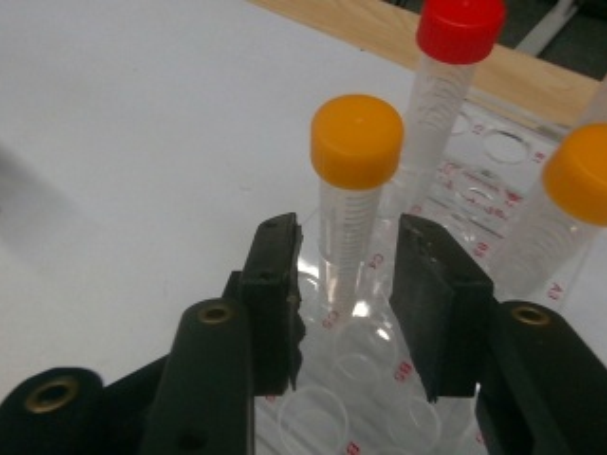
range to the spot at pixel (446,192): 0.14 m
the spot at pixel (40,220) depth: 0.23 m
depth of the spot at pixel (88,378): 0.06 m
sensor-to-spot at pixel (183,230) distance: 0.22 m
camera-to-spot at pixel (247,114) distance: 0.27 m
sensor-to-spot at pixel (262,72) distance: 0.29 m
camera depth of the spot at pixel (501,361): 0.07 m
